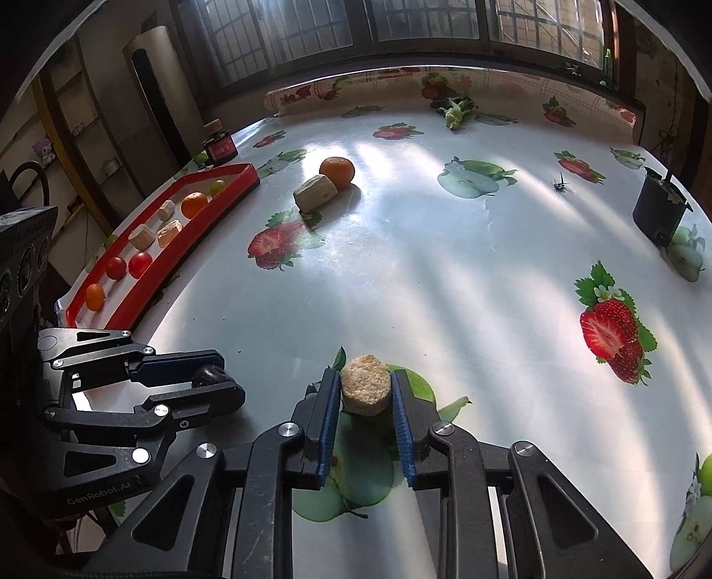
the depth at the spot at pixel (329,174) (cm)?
24 cm
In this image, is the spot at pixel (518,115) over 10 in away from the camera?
Yes
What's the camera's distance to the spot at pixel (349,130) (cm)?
38 cm
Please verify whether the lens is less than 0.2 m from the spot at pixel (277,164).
No
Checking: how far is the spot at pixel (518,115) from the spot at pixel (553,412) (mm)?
535 mm
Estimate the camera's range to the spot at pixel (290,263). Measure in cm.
20 cm
